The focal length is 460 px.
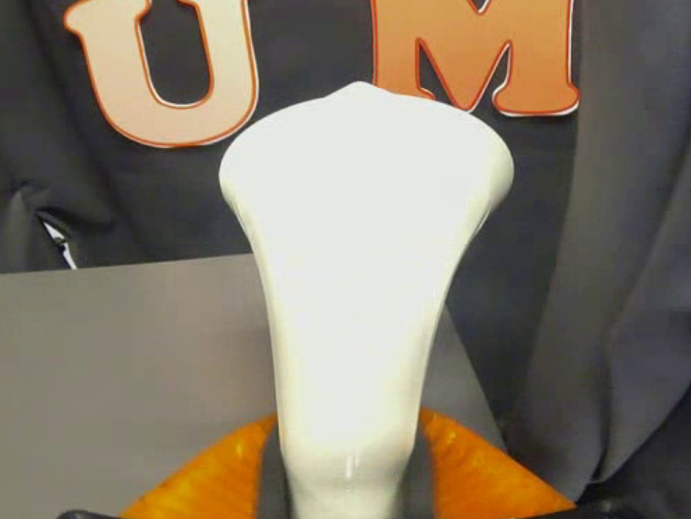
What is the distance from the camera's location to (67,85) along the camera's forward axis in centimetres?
65.7

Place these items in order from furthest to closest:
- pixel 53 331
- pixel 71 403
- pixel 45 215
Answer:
pixel 45 215, pixel 53 331, pixel 71 403

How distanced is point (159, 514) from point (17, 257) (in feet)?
2.936

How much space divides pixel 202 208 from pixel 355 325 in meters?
0.766

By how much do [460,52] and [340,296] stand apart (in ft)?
2.031

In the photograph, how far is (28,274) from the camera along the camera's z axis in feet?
1.279

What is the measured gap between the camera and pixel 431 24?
1.881 feet

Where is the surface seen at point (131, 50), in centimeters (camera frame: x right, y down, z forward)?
(-35.2, -38.4, 61.4)

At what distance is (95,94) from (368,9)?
1.624 feet

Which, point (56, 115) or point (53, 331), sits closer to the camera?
point (53, 331)

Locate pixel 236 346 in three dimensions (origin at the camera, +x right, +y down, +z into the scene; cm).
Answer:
(-7.4, 6.9, 30.1)

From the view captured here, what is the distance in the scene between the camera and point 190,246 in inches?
35.58

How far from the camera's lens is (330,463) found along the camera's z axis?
0.367 feet

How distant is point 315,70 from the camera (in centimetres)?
63.6

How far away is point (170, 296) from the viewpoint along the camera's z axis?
1.153ft

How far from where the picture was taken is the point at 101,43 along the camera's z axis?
60.0 cm

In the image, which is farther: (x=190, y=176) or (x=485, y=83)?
(x=190, y=176)

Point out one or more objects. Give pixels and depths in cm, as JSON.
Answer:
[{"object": "white garment steamer", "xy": [355, 309], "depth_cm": 13.0}]
